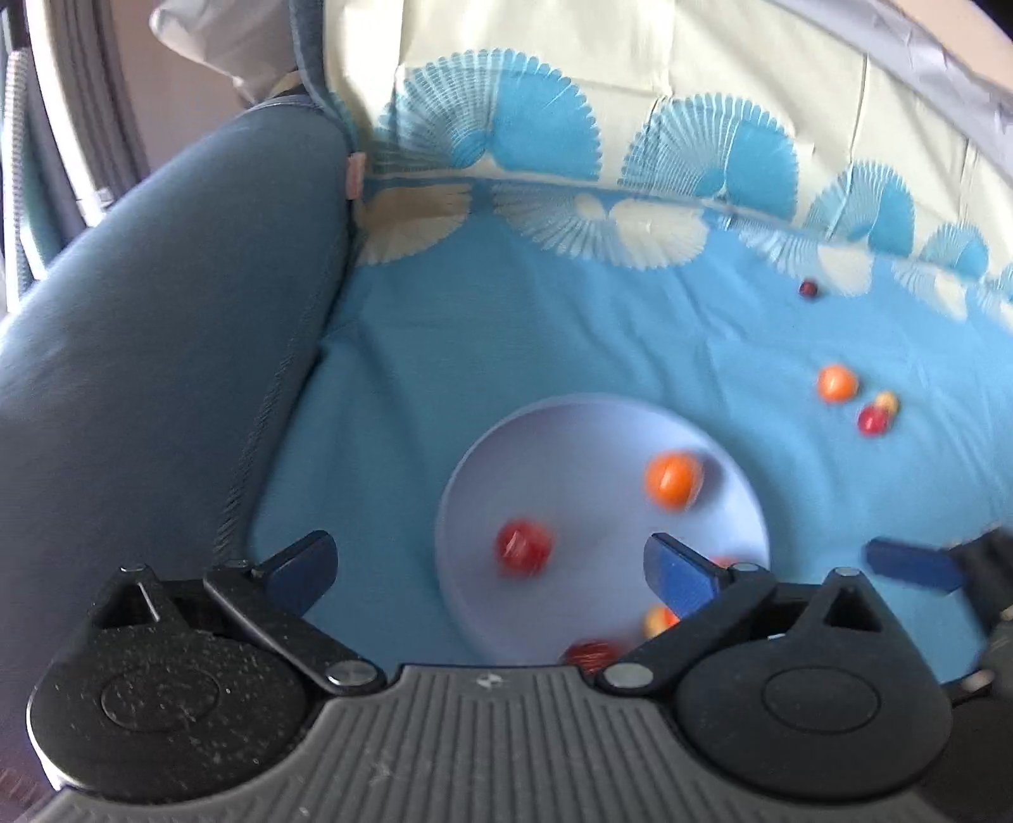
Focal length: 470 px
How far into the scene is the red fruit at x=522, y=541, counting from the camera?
That's 9.7 inches.
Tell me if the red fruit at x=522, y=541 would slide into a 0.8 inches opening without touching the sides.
no
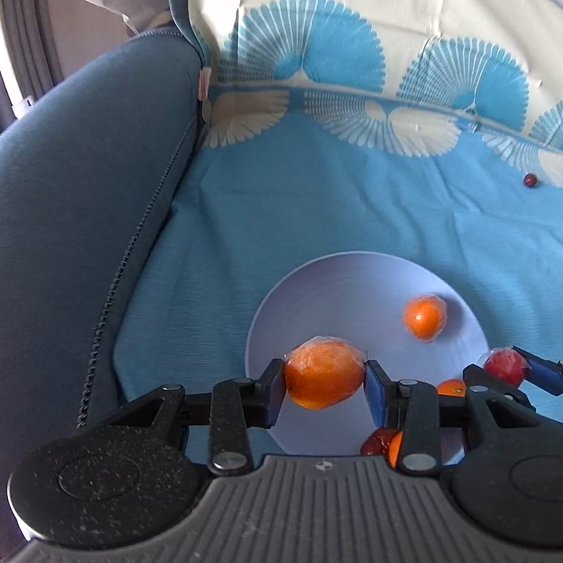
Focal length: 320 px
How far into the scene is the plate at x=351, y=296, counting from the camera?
That's 11.1 inches.
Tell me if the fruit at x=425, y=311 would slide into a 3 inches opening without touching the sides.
yes
